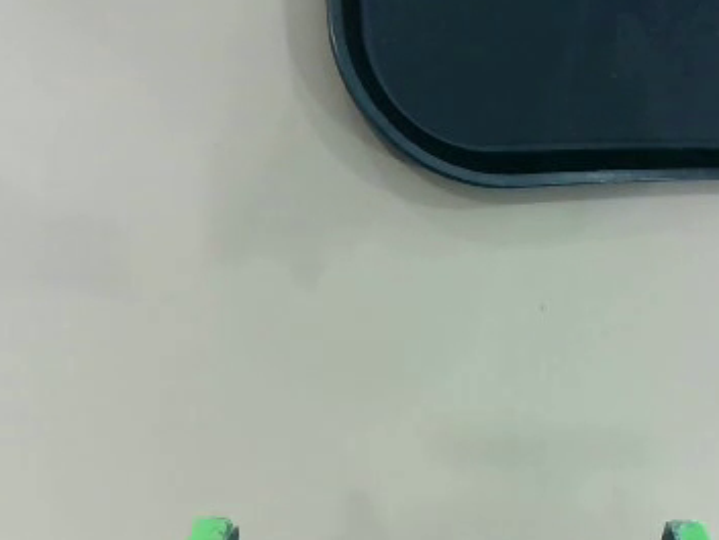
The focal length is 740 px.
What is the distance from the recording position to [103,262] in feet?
0.803

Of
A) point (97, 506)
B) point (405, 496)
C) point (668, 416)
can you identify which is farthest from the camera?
point (668, 416)

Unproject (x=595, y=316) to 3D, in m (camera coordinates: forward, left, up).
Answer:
(0.283, -0.094, -0.017)

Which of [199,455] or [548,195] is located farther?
[548,195]

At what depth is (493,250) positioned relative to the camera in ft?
0.899

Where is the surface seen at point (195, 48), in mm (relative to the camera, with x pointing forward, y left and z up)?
(251, 59, 79)

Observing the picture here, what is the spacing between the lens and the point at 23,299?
23.9 cm

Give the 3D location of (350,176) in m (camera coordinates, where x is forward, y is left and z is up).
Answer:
(0.263, 0.004, 0.033)

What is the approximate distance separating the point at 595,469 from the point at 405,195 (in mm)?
136

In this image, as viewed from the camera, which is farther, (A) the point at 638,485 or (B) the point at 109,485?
(A) the point at 638,485

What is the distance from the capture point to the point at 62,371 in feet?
0.792

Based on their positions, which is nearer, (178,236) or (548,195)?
(178,236)

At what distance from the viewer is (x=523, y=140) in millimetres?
270

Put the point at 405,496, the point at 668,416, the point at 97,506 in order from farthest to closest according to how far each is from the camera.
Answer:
the point at 668,416, the point at 405,496, the point at 97,506

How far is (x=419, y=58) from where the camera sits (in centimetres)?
26.2

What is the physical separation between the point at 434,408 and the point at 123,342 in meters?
0.115

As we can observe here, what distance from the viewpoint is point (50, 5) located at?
0.787 ft

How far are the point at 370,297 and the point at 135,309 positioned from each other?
8.3 centimetres

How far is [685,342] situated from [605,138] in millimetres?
94

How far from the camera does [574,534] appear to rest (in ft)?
0.925

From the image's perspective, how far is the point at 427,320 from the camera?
26.9 centimetres

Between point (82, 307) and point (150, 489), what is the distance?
68mm

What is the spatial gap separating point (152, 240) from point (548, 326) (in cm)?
15.1
